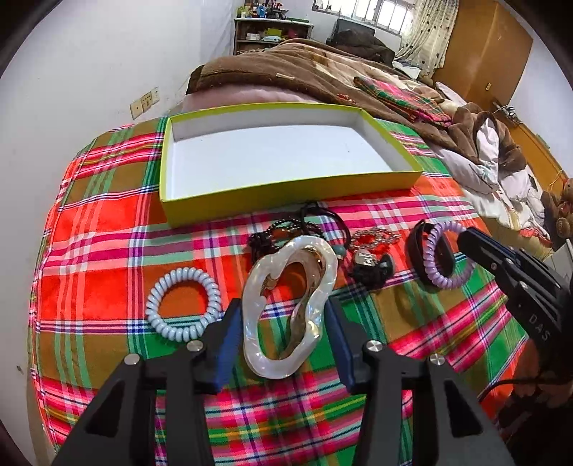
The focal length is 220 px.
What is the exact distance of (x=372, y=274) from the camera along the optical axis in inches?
5.93

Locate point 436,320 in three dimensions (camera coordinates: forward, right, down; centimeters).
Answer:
(15.5, 13.8, 6.6)

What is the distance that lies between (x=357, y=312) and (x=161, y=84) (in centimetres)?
140.4

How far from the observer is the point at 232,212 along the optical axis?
0.18 m

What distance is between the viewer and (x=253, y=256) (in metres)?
0.16

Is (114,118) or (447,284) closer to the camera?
(447,284)

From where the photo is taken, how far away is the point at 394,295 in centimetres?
16.2

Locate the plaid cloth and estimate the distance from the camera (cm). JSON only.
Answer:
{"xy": [107, 222], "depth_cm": 15.6}

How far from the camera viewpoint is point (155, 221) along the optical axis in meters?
0.17

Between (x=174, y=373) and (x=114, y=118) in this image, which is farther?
(x=114, y=118)

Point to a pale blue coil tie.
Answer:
[182,305]

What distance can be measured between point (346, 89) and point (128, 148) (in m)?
0.58

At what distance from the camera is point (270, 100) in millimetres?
377

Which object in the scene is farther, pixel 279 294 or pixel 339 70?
pixel 339 70

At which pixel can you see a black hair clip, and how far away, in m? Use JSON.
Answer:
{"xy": [369, 269], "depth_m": 0.152}

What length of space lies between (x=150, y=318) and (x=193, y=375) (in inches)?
3.33

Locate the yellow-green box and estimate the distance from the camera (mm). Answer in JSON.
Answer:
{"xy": [286, 189], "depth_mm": 173}

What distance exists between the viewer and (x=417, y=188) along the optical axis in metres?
0.24

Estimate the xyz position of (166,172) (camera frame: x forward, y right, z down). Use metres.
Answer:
(0.169, -0.104, -0.066)

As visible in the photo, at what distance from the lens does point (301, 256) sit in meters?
0.13

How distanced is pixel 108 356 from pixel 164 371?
96 millimetres

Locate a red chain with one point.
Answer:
[372, 238]
